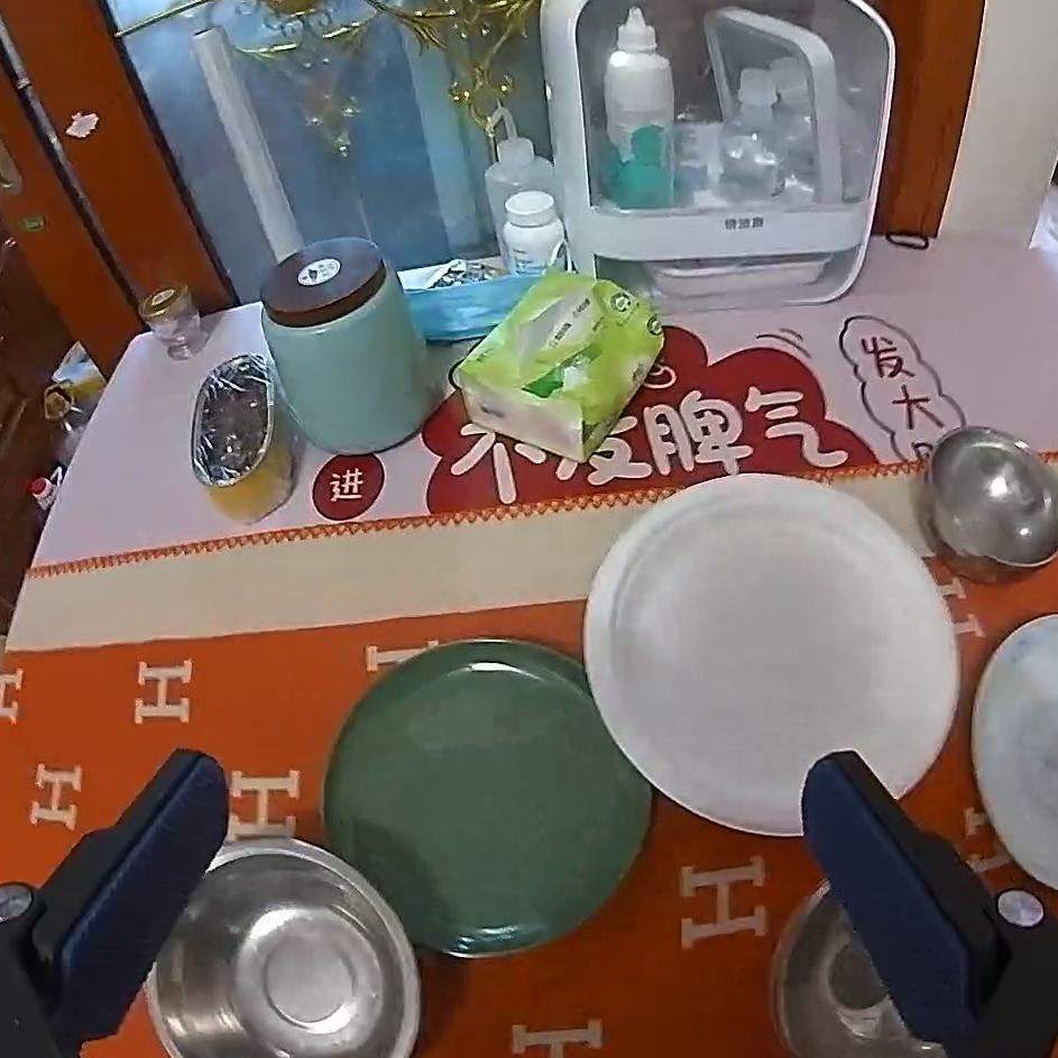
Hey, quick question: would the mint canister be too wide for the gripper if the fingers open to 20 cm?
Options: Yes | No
No

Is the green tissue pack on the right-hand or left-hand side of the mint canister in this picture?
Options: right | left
right

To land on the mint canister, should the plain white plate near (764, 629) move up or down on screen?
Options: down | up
up

